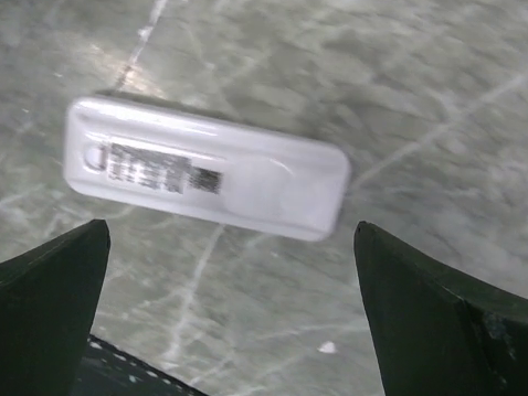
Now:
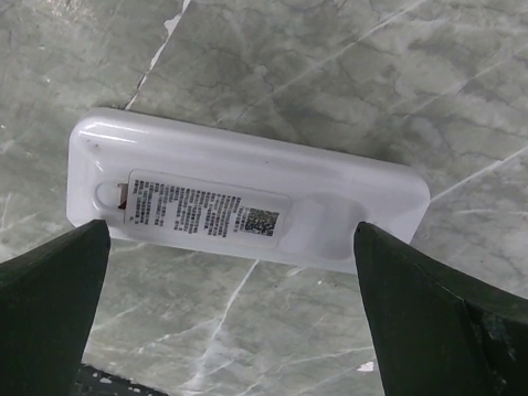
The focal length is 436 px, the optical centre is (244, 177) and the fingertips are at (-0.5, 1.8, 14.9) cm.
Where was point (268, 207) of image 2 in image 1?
[212, 167]
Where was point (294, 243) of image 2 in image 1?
[238, 203]
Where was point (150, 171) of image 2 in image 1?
[124, 137]
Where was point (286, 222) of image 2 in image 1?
[228, 182]
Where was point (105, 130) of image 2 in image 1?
[92, 106]
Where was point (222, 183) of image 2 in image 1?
[176, 147]
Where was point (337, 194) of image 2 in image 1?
[268, 160]
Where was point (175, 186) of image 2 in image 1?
[142, 149]
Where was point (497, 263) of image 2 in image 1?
[433, 241]
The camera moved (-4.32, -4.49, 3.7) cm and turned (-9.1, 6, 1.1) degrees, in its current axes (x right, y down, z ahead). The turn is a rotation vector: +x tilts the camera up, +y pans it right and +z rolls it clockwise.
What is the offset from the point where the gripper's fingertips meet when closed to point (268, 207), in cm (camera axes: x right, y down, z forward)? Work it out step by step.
Same point in image 1: (212, 167)
Lens distortion: small
Corrected for the turn = (212, 167) rotated by (9.1, -6, -1.1) degrees = (164, 97)
Shift in y = 97 - 207 = -110 px
Pixels from centre = 97 - 177 = -80 px
Depth = (focal length * move down - pixels from centre * move ahead) / shift = (436 * (-4.49) - (-80) * 3.7) / (-110) = (-1957.64 - (-296)) / (-110) = -1661.64 / (-110) = 15.1 cm
Right of the camera = (x - centre x) * depth / focal length = (268 - 244) * 15.1 / 436 = 0.8 cm
Down from the camera = (y - centre y) * depth / focal length = (207 - 177) * 15.1 / 436 = 1.0 cm
Offset = (right, down, depth) - fingertips = (0.8, 1.0, 15.1) - (-0.5, 1.8, 14.9) = (1.3, -0.8, 0.2) cm
Is that point where the fingertips would close? maybe
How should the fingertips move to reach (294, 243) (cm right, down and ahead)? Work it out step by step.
Same point in image 1: (238, 203)
Lens distortion: small
Corrected for the turn = (238, 203) rotated by (9.1, -6, -1.1) degrees = (192, 134)
Shift in y = 134 - 243 = -109 px
Pixels from centre = 134 - 177 = -43 px
Depth = (focal length * move down - pixels from centre * move ahead) / shift = (436 * (-4.49) - (-43) * 3.7) / (-109) = (-1957.64 - (-159.1)) / (-109) = -1798.54 / (-109) = 16.5 cm
Right of the camera = (x - centre x) * depth / focal length = (294 - 244) * 16.5 / 436 = 1.9 cm
Down from the camera = (y - centre y) * depth / focal length = (243 - 177) * 16.5 / 436 = 2.5 cm
Offset = (right, down, depth) - fingertips = (1.9, 2.5, 16.5) - (-0.5, 1.8, 14.9) = (2.4, 0.7, 1.6) cm
Is that point where the fingertips would close? maybe
